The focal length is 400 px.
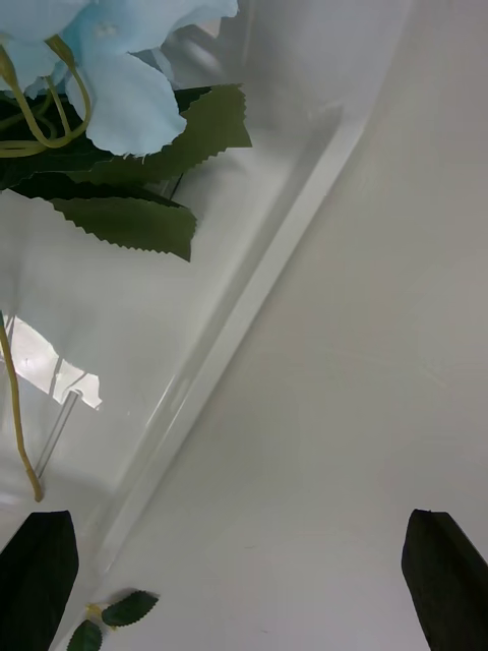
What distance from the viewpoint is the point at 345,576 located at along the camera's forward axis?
1.129 feet

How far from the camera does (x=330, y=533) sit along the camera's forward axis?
326 mm

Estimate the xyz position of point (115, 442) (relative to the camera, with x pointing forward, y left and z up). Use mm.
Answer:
(273, 87, -81)

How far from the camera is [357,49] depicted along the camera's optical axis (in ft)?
0.698

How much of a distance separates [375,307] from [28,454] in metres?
0.253

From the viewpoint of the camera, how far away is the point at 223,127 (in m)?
0.180

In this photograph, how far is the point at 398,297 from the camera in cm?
26.2

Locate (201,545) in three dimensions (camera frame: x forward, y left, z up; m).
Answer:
(0.320, 0.032, -0.178)

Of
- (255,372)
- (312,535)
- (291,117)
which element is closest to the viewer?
(291,117)

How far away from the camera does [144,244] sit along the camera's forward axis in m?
0.227

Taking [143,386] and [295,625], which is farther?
[295,625]

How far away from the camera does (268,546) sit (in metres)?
0.326

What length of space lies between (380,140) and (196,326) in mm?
154

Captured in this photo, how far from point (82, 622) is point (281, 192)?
0.377m

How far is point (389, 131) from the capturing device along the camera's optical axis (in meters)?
0.228

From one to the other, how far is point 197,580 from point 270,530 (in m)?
0.079

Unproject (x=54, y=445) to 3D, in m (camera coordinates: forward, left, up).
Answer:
(0.269, 0.127, -0.081)

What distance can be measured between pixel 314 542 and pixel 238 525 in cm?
6.8

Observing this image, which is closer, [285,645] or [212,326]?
[212,326]

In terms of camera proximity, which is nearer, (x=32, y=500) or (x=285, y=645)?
(x=32, y=500)

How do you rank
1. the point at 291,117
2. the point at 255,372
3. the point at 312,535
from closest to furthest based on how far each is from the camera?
the point at 291,117
the point at 255,372
the point at 312,535

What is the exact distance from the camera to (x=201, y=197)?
0.746 feet

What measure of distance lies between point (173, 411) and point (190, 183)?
0.147 meters
